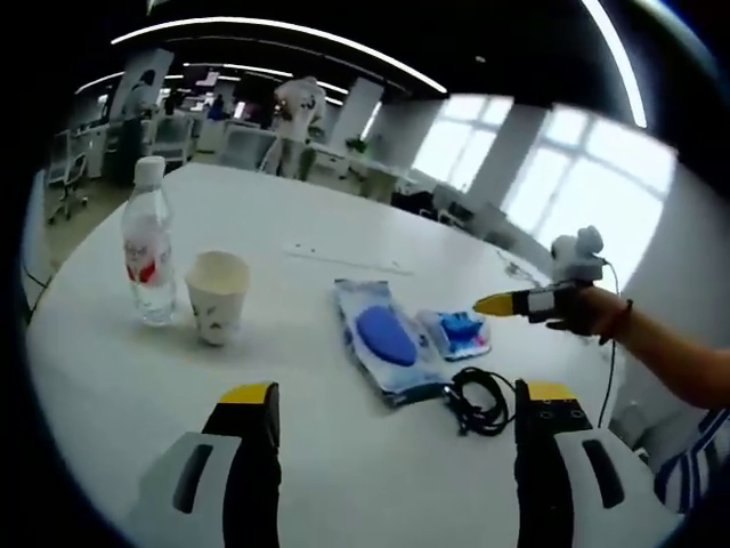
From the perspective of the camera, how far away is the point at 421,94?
4088 mm

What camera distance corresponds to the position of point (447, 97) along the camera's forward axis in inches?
136.27

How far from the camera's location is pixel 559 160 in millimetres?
1920

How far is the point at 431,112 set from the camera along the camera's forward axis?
3817 mm

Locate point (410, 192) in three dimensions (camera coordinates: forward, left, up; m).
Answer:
(2.895, -0.244, 1.113)

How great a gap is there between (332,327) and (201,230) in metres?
0.320

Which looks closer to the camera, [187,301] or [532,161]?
[187,301]

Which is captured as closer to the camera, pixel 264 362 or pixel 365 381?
pixel 264 362

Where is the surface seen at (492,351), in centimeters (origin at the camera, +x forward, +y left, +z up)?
(42.4, -19.5, -13.4)

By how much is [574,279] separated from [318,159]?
114.92 inches

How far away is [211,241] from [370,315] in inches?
12.08

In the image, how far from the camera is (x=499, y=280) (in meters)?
0.853

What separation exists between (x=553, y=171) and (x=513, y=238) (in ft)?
3.012

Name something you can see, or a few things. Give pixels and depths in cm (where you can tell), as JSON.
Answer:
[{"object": "water bottle", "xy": [149, 242]}, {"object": "paper cup", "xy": [216, 298], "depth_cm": 16.6}, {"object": "white bench", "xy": [284, 230], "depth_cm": 47.9}, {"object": "coiled black cable", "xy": [480, 400]}, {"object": "small blue pouch", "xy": [455, 333], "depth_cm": 38.7}]

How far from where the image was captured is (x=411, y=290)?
0.493 metres

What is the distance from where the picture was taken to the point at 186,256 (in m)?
0.275

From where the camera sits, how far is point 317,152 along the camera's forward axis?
2.480 m
